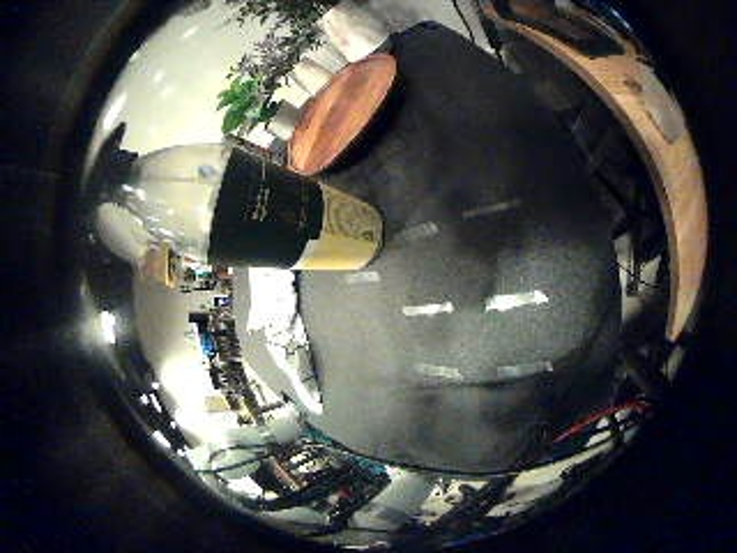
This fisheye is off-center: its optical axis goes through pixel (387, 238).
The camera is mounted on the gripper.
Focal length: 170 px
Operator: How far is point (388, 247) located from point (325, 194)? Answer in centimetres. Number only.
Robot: 8.5
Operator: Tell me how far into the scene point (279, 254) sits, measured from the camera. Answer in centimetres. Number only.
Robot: 9.8
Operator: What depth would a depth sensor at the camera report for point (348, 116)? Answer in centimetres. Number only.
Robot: 20.5
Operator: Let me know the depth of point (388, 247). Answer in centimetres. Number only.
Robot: 18.2
